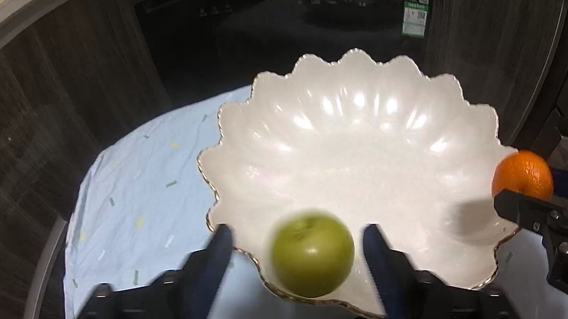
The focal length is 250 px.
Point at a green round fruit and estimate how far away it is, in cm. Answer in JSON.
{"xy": [312, 253], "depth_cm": 9.3}
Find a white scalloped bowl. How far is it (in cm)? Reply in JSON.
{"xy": [360, 140], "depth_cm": 27.1}
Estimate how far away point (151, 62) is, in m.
0.491
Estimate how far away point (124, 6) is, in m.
0.370
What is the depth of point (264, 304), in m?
0.176
